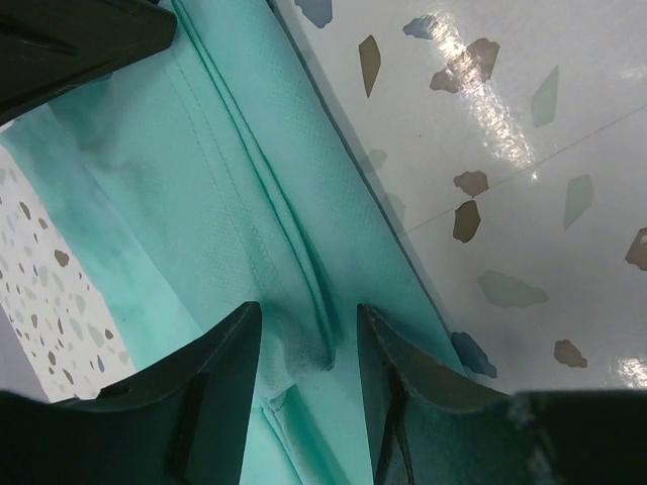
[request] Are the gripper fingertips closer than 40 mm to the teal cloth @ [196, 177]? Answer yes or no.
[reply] No
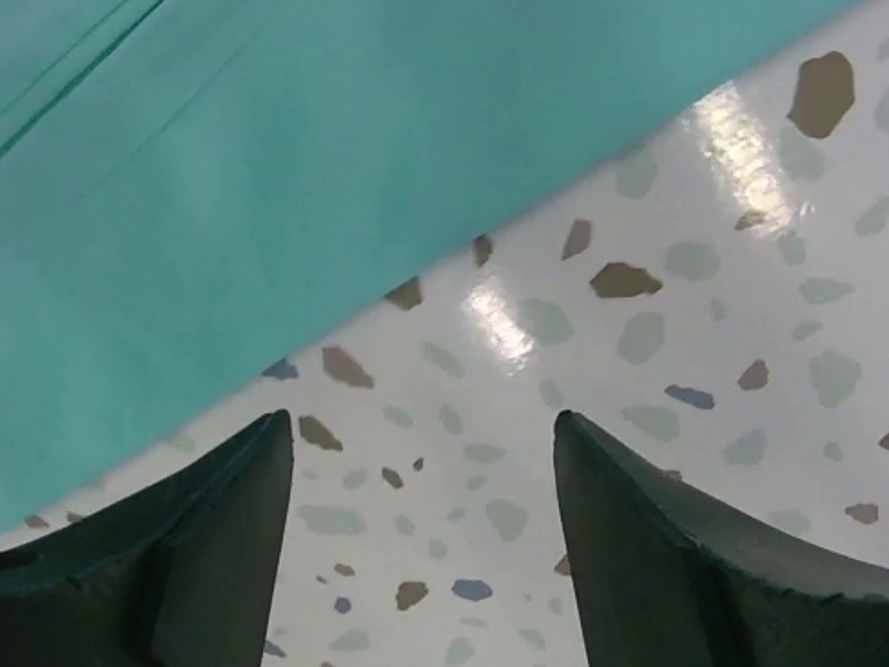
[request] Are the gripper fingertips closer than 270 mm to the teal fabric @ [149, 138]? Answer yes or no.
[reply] Yes
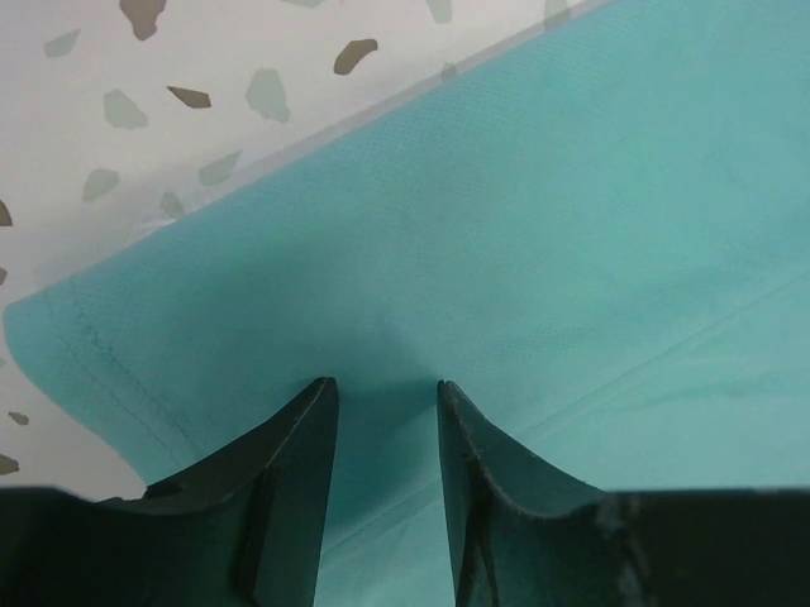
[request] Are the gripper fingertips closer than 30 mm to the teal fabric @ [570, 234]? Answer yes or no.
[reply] No
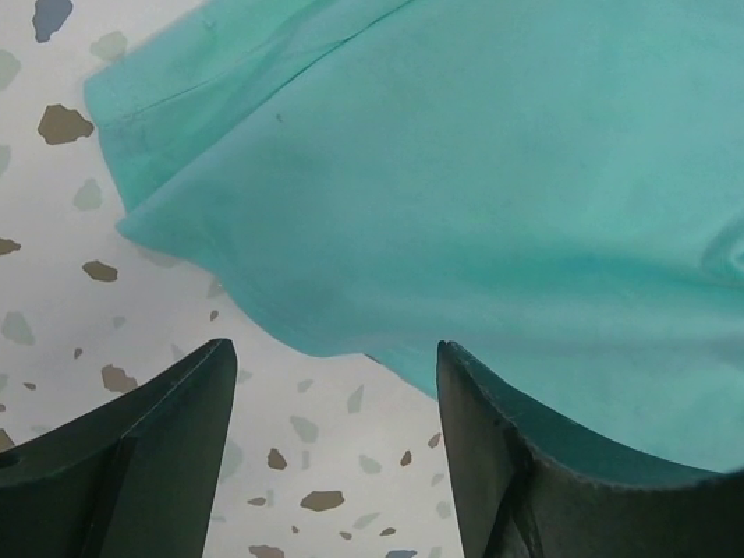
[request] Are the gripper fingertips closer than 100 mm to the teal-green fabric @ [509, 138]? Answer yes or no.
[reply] No
